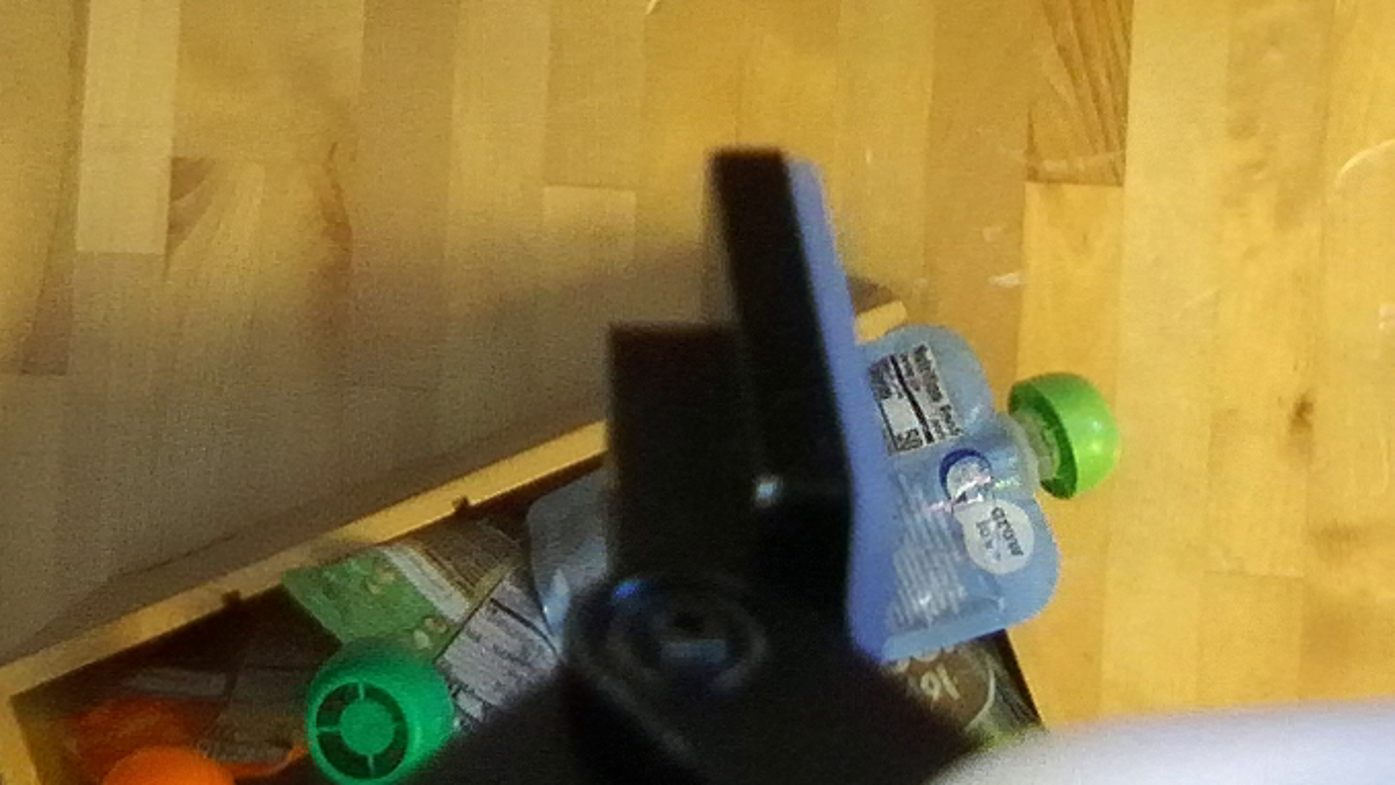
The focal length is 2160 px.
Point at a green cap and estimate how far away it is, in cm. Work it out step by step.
Location: (381, 701)
Opposite edges: (317, 765), (429, 662)
Size in pixels = sqrt((429 - 317)**2 + (765 - 662)**2) = 152 px
Physical size ~ 3.5 cm
Depth = focal length * physical size / size in pixels = 2160 * 3.5 / 152 = 49.7 cm
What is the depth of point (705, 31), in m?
0.640
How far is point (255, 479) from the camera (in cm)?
64.8
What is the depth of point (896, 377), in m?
0.544
